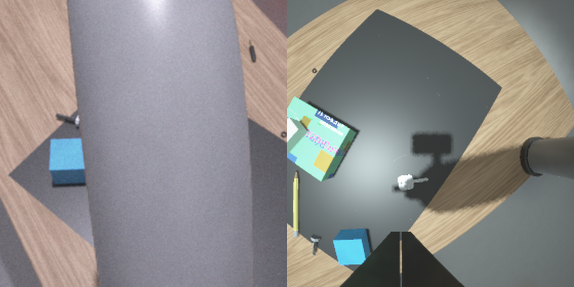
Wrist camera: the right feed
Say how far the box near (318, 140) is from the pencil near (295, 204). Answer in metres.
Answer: 0.153
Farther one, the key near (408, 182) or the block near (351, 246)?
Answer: key
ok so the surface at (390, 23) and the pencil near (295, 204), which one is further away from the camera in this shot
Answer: surface at (390, 23)
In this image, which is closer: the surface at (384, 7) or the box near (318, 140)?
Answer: box near (318, 140)
